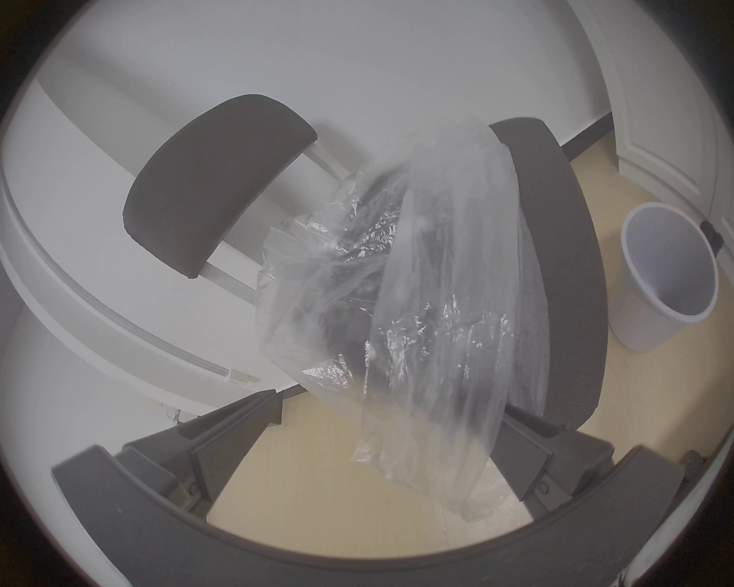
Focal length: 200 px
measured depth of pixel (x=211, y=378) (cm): 72.4
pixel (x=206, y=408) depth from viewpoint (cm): 70.2
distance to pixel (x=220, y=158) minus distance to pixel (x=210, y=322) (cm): -24.7
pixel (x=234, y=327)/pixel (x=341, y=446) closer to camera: pixel (x=234, y=327)
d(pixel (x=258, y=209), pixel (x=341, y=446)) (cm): 81.5
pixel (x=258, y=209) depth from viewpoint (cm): 46.0
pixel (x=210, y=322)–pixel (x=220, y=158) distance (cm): 45.5
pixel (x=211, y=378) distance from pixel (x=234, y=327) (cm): 48.3
